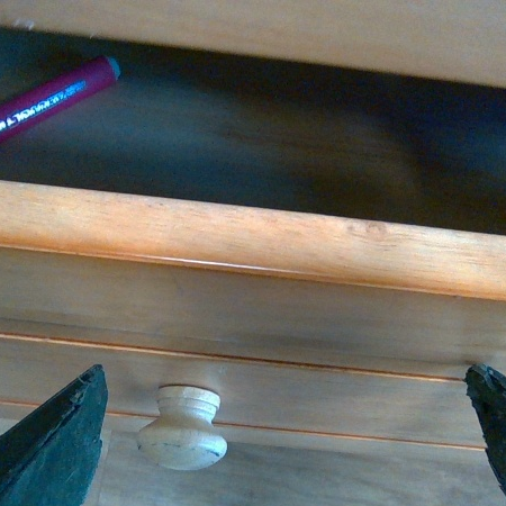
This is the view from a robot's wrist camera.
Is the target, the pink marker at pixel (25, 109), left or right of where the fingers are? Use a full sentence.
Compared with the jaws, the pink marker at pixel (25, 109) is off to the left.
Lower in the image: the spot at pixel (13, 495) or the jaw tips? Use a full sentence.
The spot at pixel (13, 495) is lower in the image.
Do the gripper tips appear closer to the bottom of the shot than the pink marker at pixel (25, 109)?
Yes.
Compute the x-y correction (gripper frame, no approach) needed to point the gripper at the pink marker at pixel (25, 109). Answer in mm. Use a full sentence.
To line the gripper up with the pink marker at pixel (25, 109) in its own frame, it should move 118mm to the left and 30mm up.
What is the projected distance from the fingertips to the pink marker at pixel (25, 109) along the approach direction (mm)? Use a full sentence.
Ignoring sideways offset, the pink marker at pixel (25, 109) is ahead of the fingertips along the gripper's pointing direction by 157mm.
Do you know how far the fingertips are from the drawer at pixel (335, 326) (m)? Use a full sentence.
Right now, the drawer at pixel (335, 326) is 0.024m from the gripper tips.
